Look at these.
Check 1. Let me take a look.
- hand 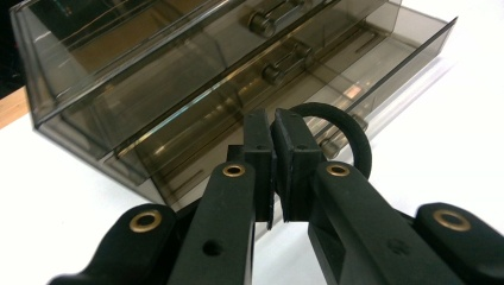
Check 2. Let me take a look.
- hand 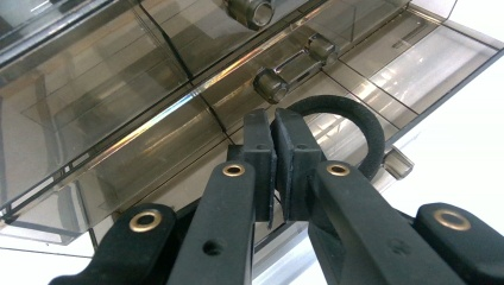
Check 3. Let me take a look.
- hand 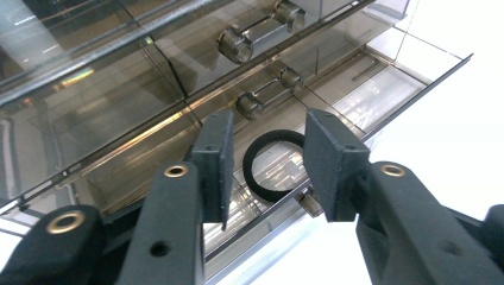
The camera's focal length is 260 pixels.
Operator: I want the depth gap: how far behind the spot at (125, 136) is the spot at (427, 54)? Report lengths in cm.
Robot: 9.6
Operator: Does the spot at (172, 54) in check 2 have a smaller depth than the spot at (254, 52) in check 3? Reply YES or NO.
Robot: YES
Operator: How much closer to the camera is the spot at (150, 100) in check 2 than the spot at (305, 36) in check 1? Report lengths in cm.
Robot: 8.1
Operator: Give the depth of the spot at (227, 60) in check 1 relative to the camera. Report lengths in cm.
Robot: 13.6
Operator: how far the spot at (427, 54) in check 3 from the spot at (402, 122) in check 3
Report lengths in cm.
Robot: 7.4
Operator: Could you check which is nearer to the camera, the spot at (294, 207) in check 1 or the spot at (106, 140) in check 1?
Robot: spot at (294, 207) in check 1
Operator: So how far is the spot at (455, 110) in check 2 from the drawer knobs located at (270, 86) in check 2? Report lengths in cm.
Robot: 10.4
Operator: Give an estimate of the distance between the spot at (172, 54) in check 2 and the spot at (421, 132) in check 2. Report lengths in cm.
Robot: 12.5
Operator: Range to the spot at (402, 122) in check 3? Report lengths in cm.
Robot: 16.7
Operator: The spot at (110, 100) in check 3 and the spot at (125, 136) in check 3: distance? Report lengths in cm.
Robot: 1.9
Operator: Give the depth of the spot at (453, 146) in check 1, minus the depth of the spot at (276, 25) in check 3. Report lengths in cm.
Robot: 6.0
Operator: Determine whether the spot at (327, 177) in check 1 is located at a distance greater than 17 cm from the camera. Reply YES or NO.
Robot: NO
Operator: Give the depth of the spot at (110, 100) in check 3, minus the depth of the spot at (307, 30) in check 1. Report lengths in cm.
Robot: -6.5
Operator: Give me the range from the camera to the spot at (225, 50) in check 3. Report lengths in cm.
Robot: 9.7
